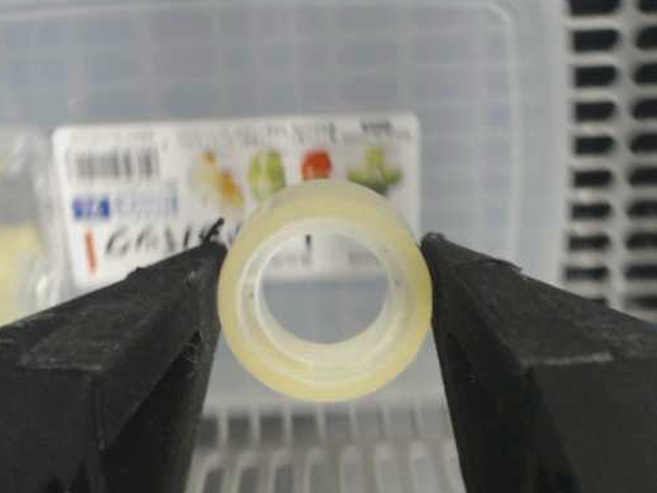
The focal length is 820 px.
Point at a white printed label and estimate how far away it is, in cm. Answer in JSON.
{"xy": [145, 186], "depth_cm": 25.8}
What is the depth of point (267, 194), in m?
0.26
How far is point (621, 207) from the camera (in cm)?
34.0
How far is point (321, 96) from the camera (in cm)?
25.1
